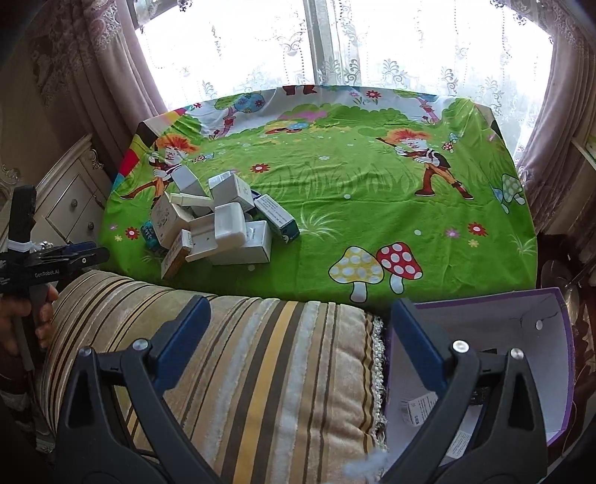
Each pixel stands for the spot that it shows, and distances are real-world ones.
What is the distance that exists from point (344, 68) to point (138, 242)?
73.1 cm

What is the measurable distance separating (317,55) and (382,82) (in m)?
0.230

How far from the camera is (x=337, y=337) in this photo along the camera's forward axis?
0.584ft

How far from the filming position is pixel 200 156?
52.3 centimetres

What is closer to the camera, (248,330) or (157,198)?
(248,330)

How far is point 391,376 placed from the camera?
0.580ft

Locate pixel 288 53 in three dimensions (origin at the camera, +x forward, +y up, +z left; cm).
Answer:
(60.7, 60.2, 4.4)

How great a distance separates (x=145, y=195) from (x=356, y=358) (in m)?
0.509

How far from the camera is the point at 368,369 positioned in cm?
16.7

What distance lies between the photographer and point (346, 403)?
0.414 ft

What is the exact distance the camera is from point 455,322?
230 millimetres

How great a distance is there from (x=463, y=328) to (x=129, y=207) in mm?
633

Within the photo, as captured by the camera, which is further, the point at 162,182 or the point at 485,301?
the point at 162,182

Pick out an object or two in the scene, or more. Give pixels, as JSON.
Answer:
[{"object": "open purple box", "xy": [522, 320]}]

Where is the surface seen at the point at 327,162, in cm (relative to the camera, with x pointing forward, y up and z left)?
(41.8, 12.9, -4.8)

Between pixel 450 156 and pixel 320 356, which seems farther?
pixel 450 156

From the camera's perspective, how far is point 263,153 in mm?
476

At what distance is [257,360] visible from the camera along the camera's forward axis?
14.8 centimetres
